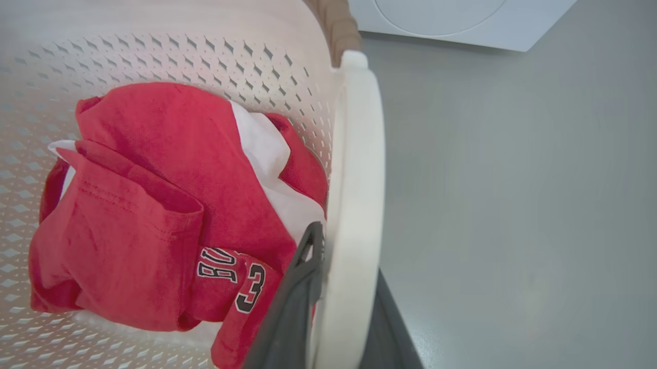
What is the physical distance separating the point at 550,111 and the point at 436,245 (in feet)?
0.599

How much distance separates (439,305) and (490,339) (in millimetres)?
56

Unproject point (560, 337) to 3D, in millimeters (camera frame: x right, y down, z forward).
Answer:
(219, 126, 230)

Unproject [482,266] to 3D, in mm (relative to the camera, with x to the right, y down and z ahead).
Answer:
(153, 61, 250)

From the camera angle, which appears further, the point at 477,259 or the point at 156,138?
the point at 477,259

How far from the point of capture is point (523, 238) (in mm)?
246

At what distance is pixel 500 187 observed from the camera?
0.255m

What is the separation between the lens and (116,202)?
154 mm

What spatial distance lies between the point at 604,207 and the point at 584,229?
0.029m

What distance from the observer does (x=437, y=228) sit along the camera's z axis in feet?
0.858

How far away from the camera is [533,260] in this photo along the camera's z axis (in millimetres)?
242

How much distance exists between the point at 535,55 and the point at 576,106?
6.9cm

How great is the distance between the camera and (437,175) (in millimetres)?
266

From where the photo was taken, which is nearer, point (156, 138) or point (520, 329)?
point (156, 138)

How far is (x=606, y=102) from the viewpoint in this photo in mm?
245

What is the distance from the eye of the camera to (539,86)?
25.9cm

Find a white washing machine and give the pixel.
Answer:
(461, 26)
